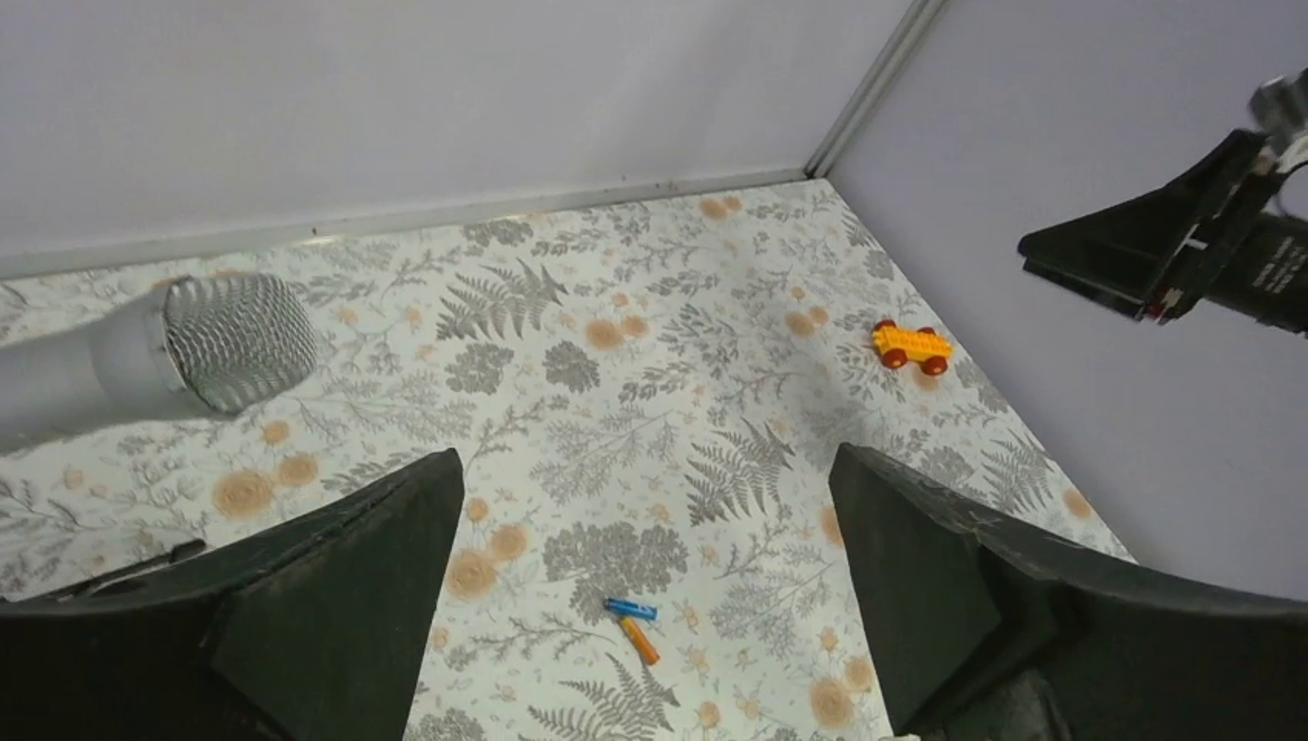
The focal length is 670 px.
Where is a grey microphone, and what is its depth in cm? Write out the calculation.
Position in the image: (170, 352)
Endpoints: (142, 297), (161, 419)
Span in the image = sqrt((161 - 142)^2 + (419 - 297)^2) = 123 px
Real span: about 3.9 cm
Depth = focal length * real span / span in the image = 670 * 3.9 / 123 = 21.2 cm
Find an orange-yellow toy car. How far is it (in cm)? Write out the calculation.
Position in the image: (910, 345)
Endpoints: (872, 340), (950, 355)
Span in the image = sqrt((950 - 872)^2 + (355 - 340)^2) = 79 px
Real span: about 10.6 cm
Depth = focal length * real span / span in the image = 670 * 10.6 / 79 = 89.9 cm
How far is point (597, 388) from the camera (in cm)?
67.0
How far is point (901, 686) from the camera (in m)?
0.11
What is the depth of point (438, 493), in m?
0.13
